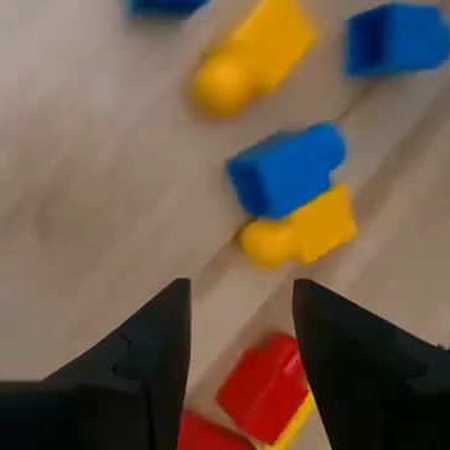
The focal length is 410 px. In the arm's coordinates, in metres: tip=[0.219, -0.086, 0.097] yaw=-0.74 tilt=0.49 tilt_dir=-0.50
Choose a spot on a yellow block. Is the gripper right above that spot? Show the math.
Yellow block: pixel (251, 60)
Going straight down, the gripper lands at: (123, 223)
Error right in the picture ≈ 0.052 m
Error up in the picture ≈ 0.076 m
Picture right, in the arm's axes = (cos(yaw), sin(yaw)) = (cos(-0.74), sin(-0.74)) = (0.738, -0.674)
Picture up, in the arm's axes = (-sin(yaw), cos(yaw)) = (0.674, 0.738)
Move = error right · picture right + error up · picture up = 0.052 · (0.738, -0.674) + 0.076 · (0.674, 0.738) = (0.090, 0.021) m
Goal = tip + move = (0.219, -0.086) + (0.090, 0.021) = (0.309, -0.065) m
Length of the move = √(0.090² + 0.021²) = 0.092 m
Lined up (within 0.02 m)? 0.092 ≥ 0.02, so no
